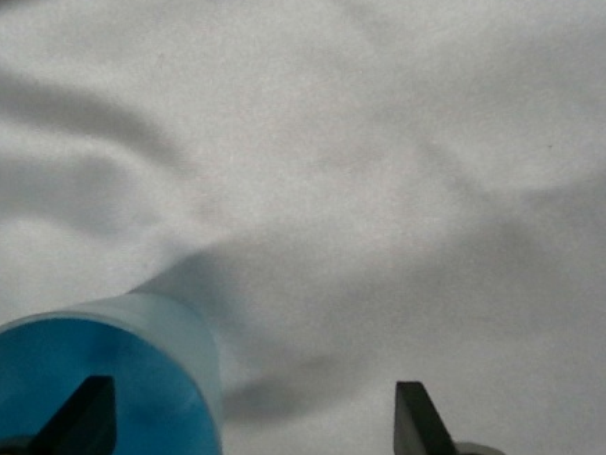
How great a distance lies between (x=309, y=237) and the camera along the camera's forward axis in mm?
209

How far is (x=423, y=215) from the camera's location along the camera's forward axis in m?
0.206

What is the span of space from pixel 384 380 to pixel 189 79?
139 millimetres

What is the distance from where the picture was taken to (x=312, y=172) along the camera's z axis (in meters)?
0.205

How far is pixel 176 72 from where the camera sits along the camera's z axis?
7.91 inches

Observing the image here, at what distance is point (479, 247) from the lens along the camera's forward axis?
0.680 feet

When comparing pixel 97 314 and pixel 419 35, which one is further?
pixel 419 35

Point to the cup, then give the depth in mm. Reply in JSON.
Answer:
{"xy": [153, 375], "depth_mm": 216}

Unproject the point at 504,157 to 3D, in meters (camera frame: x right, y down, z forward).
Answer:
(0.076, -0.026, 0.203)

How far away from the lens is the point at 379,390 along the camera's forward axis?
0.704 ft

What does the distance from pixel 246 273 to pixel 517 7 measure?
0.142 m

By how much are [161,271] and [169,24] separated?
95 millimetres

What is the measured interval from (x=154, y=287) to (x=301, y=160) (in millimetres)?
77

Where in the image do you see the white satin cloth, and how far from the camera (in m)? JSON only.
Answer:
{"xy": [423, 118], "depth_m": 0.202}

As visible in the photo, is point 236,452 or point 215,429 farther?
point 236,452

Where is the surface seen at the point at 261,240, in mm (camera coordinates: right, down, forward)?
(-16, 5, 209)

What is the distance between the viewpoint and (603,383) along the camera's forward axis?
21.1cm

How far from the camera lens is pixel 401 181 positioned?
205 millimetres
